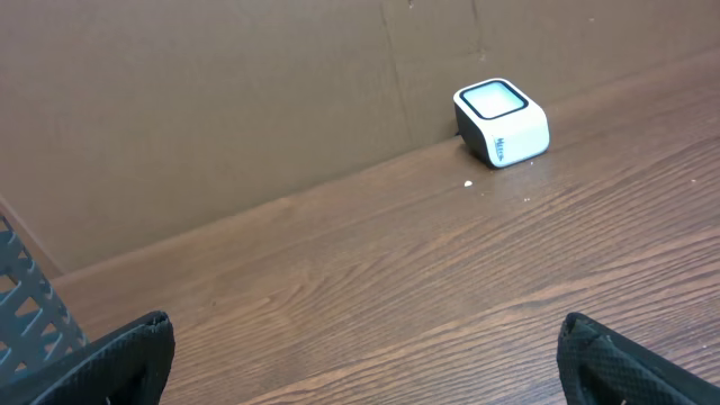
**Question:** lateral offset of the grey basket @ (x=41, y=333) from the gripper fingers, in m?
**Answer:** For the grey basket @ (x=41, y=333): 0.208 metres to the left.

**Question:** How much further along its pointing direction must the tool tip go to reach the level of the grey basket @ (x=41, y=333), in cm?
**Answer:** Looks like 10.2 centimetres.

